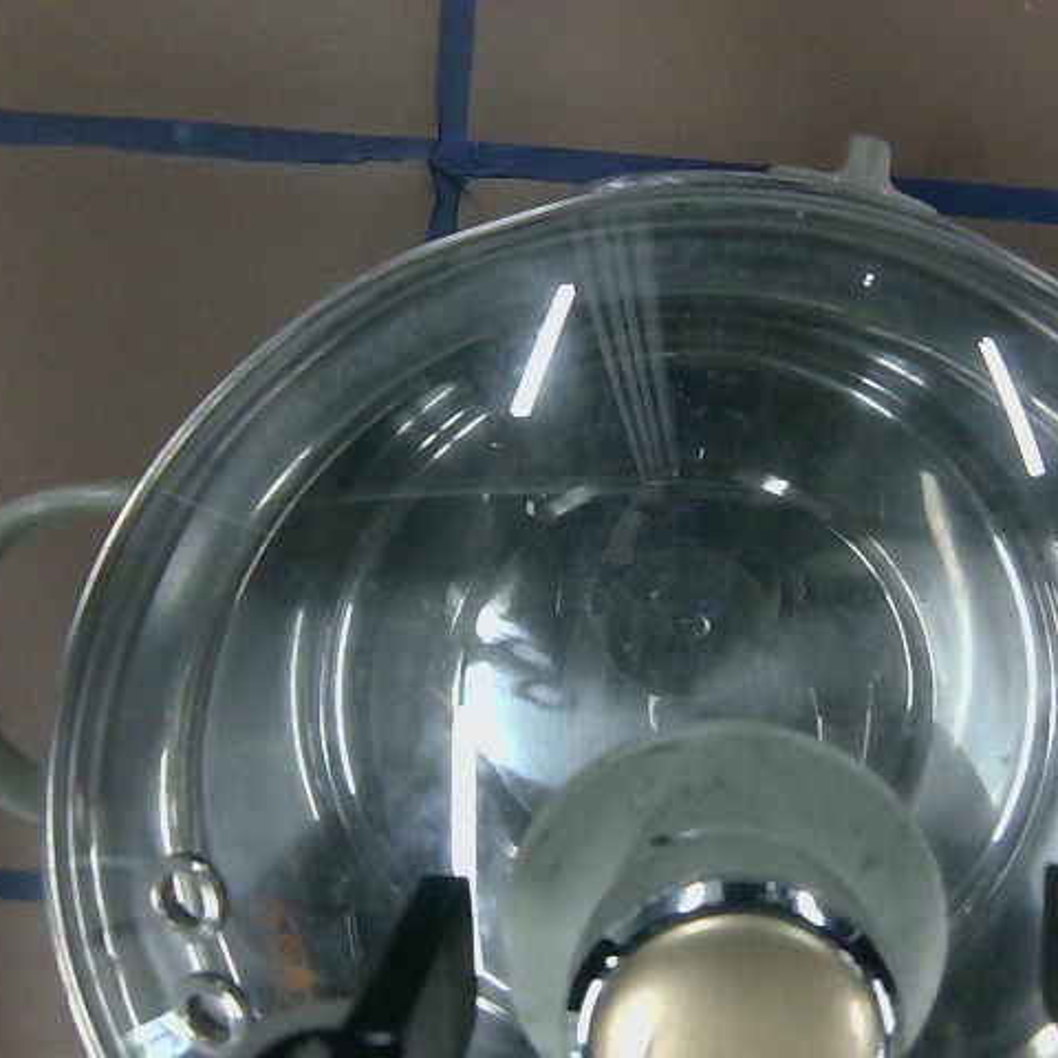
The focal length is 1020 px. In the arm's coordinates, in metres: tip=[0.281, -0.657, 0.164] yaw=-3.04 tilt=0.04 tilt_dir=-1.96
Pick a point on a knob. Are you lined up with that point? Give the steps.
Knob: pixel (728, 979)
Going straight down, the gripper lands at: (753, 901)
Gap right in the image: about -0.007 m
Gap up in the image: about 0.004 m
Image right, in the arm's axes = (cos(yaw), sin(yaw)) = (cos(-3.04), sin(-3.04)) = (-0.995, -0.101)
Image up, in the arm's axes = (-sin(yaw), cos(yaw)) = (0.101, -0.995)
Move = gap right * image right + gap up * image up = -0.007 * (-0.995, -0.101) + 0.004 * (0.101, -0.995) = (0.007, -0.003) m
Target = tip + move = (0.281, -0.657) + (0.007, -0.003) = (0.288, -0.660) m
Distance to move = sqrt(0.007^2 + (-0.003)^2) = 0.008 m
Lined up (within 0.02 m)? 0.008 < 0.02, so yes
